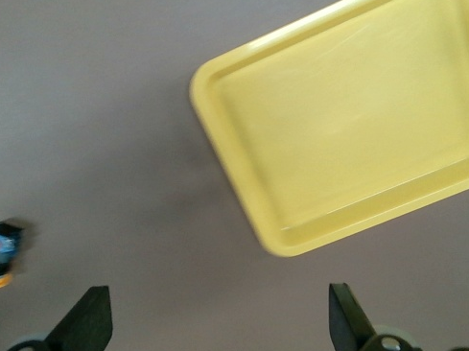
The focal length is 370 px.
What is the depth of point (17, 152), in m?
0.46
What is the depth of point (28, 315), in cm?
53.3
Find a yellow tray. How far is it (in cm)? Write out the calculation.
Location: (367, 108)
Endpoints: (327, 7), (420, 207)
Size in the image = sqrt((420 - 327)**2 + (207 - 7)**2) = 221 px
Real size ~ 26.1 cm
Depth = focal length * real size / size in the image = 370 * 26.1 / 221 = 43.7 cm
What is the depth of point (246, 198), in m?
0.45
